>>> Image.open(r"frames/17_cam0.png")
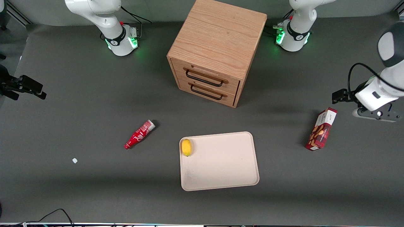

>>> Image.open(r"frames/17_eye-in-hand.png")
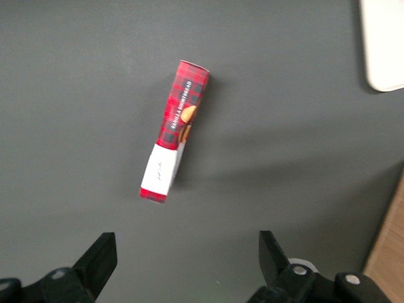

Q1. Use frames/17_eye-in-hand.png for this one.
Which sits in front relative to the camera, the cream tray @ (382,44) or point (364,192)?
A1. The closer one is the cream tray @ (382,44).

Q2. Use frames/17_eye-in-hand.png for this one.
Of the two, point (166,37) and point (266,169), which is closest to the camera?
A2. It looks like point (166,37) is nearer.

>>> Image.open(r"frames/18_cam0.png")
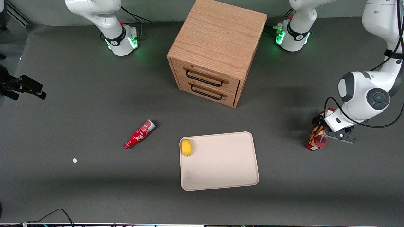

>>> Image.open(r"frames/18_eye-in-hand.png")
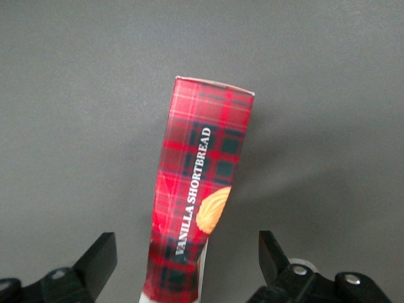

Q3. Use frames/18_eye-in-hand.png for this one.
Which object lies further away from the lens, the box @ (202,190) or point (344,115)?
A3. I'd go with point (344,115).

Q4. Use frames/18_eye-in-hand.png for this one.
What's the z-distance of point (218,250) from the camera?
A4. Its depth is about 0.242 m.

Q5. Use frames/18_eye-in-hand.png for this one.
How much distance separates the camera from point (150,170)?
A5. 0.232 m from the camera.

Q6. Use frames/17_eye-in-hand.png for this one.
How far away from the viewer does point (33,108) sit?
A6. 0.438 m.

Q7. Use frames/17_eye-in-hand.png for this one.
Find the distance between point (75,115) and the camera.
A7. Somewhere near 0.442 m.

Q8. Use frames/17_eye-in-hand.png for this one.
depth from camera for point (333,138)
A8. I'd estimate 0.452 m.

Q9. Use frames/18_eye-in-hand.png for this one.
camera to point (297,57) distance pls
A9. The camera is 0.214 m from point (297,57).

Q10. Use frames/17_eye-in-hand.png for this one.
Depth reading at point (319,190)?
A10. 0.479 m, roughly.

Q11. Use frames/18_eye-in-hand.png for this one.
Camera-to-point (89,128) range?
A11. Maybe 0.227 m.

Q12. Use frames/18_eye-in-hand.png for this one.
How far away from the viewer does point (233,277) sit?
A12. It's 0.246 m away.

